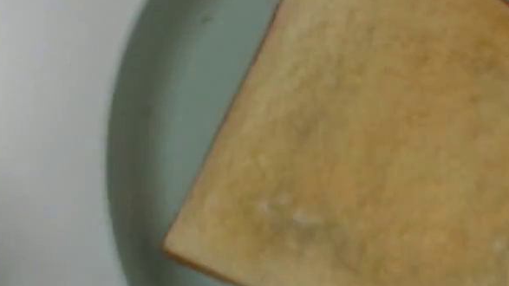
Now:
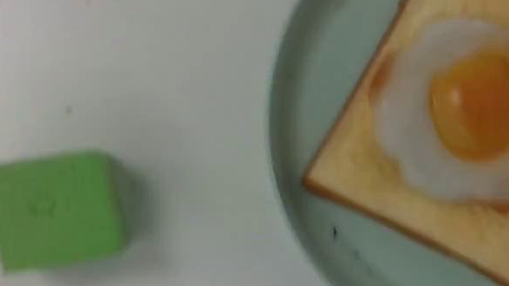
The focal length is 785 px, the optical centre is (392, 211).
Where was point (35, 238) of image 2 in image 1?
out of view
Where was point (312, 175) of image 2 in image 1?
[169, 242]
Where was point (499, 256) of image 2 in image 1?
out of view
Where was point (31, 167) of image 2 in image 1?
out of view
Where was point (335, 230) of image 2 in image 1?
out of view
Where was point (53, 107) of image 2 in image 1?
out of view
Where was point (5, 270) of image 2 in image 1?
out of view
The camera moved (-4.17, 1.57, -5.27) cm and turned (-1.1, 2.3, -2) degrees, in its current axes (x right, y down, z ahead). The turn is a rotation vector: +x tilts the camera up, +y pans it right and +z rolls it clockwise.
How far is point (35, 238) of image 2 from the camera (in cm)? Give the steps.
Same point in image 1: out of view, so can't triangulate
Depth by eye ≈ 23.6 cm
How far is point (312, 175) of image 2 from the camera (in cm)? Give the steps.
Same point in image 1: (169, 242)
Lens distortion: small
Corrected for the turn = (169, 242) rotated by (1.1, -2.3, 2) degrees = (134, 219)
Parallax in x = 134 - 312 = -178 px
Pixels from centre = 134 - 392 = -258 px
Depth = (focal length × move right - pixels from centre × move ahead) / parallax = (785 × (-4.17) - (-258) × (-5.27)) / (-178) = (-3273.45 - 1359.66) / (-178) = -4633.11 / (-178) = 26.0 cm
